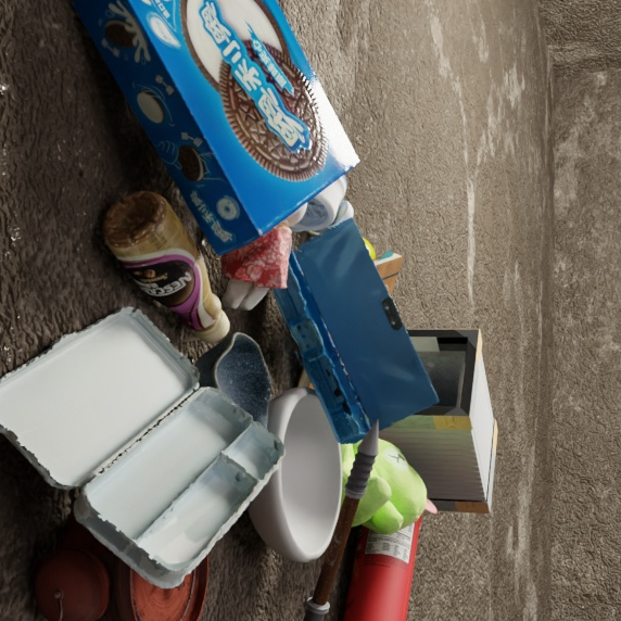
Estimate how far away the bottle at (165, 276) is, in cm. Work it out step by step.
Endpoints: (120, 198), (216, 342)
Actual size ~ 14.8 cm
Size in the image = sqrt((216 - 120)**2 + (342 - 198)**2) = 173 px
Focal length ~ 1000 px
Distance from the camera = focal length * actual size / size in the image = 1000 * 14.8 / 173 = 85.5 cm
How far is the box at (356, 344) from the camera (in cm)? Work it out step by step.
Endpoints: (307, 240), (393, 423)
Actual size ~ 21.4 cm
Size in the image = sqrt((393 - 307)**2 + (423 - 240)**2) = 202 px
Distance from the camera = focal length * actual size / size in the image = 1000 * 21.4 / 202 = 105.9 cm
